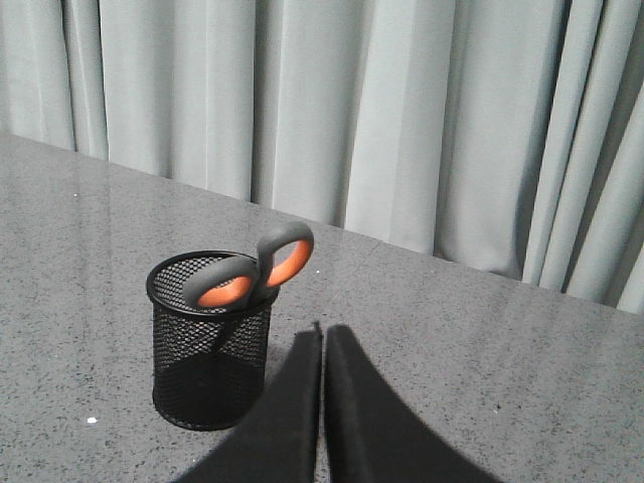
**At what distance from the camera does the surface at column 475, row 461 appear?
Options: 187 millimetres | 350 millimetres**
350 millimetres

**depth of the surface at column 201, row 47
Options: 392 millimetres | 2398 millimetres | 717 millimetres | 1311 millimetres**
717 millimetres

**Tell me the distance from the viewpoint to the surface at column 509, row 342.
Options: 492 millimetres | 795 millimetres**
492 millimetres

**For the surface at column 14, row 103 and the surface at column 411, row 255, whose distance to the camera is larger?
Options: the surface at column 411, row 255 | the surface at column 14, row 103**
the surface at column 14, row 103

